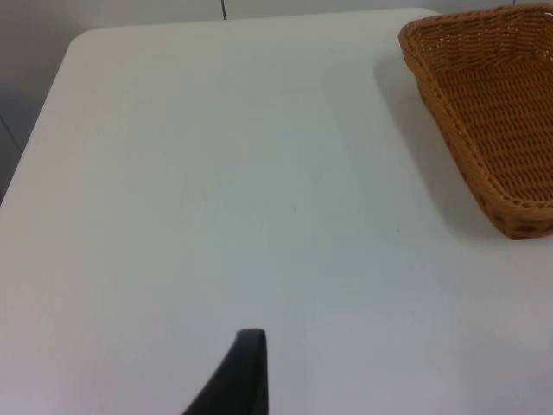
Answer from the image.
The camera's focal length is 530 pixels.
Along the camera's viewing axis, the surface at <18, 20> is 72.9 cm out.
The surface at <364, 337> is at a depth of 41.9 cm.
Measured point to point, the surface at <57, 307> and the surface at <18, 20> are 47.4 cm apart.
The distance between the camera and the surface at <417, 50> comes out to 57.4 cm.
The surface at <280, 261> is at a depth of 47.1 cm.
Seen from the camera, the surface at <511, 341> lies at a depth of 41.2 cm.
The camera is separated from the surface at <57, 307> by 45.0 cm.
